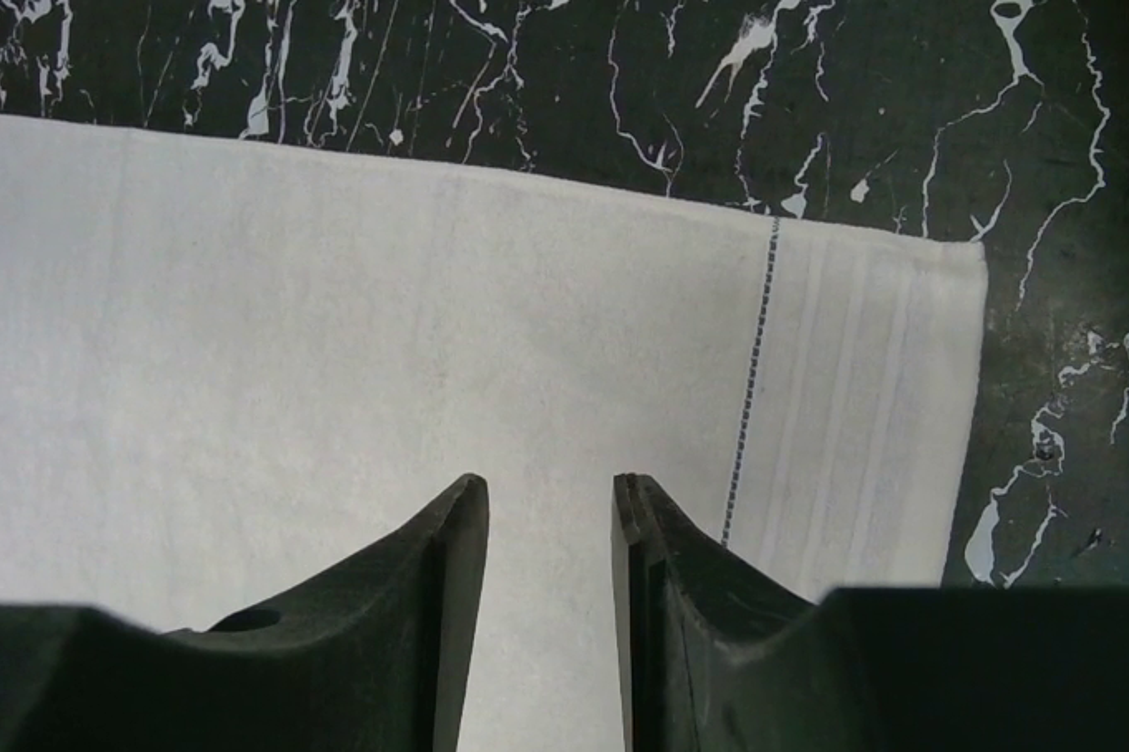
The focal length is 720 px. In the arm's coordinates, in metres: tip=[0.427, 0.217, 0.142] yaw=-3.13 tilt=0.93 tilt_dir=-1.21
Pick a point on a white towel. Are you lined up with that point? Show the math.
White towel: pixel (252, 332)
Where the gripper would land if lowered vertically: (700, 442)
Error right in the picture ≈ -0.216 m
Error up in the picture ≈ 0.047 m
Picture right, in the arm's axes = (cos(yaw), sin(yaw)) = (cos(-3.13), sin(-3.13)) = (-1.000, -0.012)
Picture up, in the arm's axes = (-sin(yaw), cos(yaw)) = (0.012, -1.000)
Move = error right × picture right + error up × picture up = -0.216 × (-1.000, -0.012) + 0.047 × (0.012, -1.000) = (0.217, -0.044) m
New position = tip + move = (0.427, 0.217) + (0.217, -0.044) = (0.644, 0.173) m
Distance to move = √(0.217² + (-0.044)²) = 0.221 m
Lined up (within 0.02 m)? 0.221 ≥ 0.02, so no
